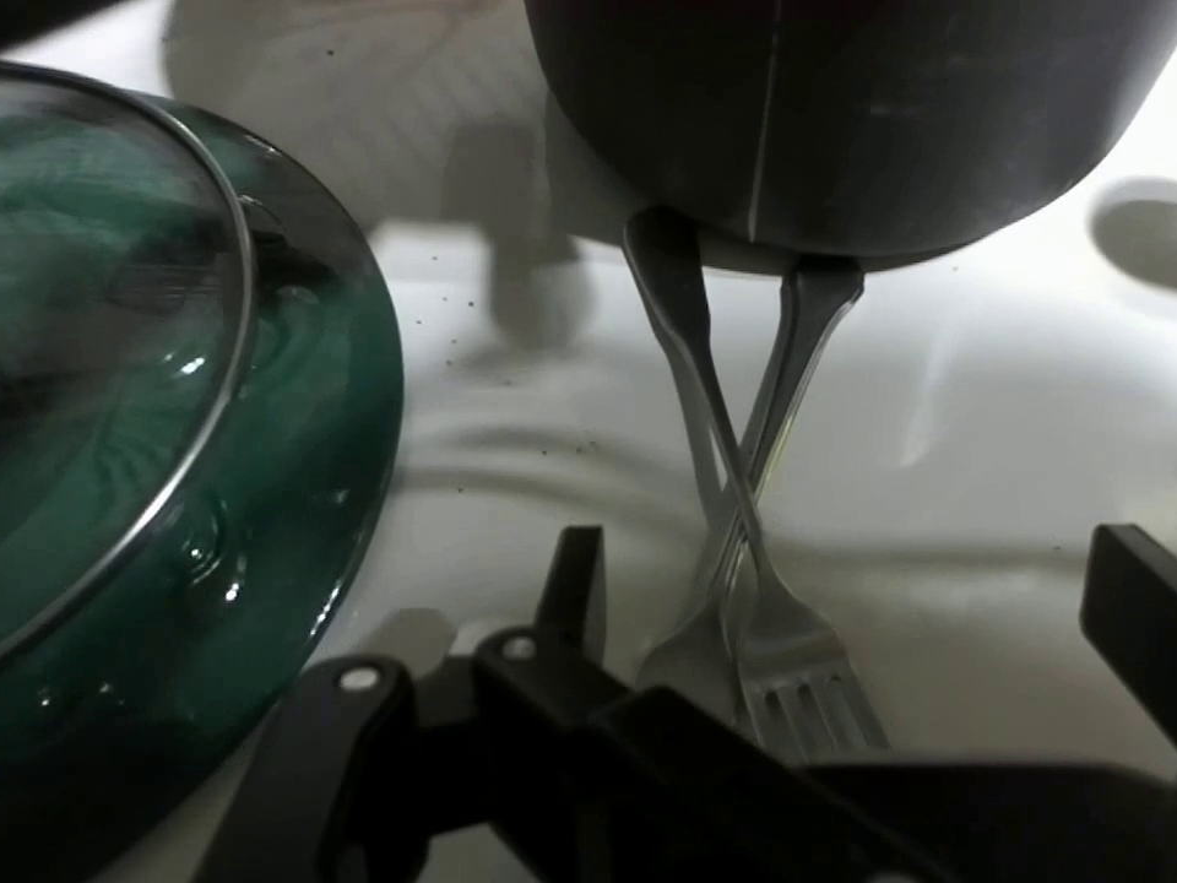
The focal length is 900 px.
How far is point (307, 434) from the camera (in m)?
0.205
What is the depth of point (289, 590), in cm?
19.2
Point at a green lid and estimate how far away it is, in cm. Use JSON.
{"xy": [71, 274], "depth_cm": 21.5}
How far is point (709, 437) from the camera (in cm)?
22.2
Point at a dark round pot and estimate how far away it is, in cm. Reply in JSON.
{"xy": [851, 126], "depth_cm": 19.8}
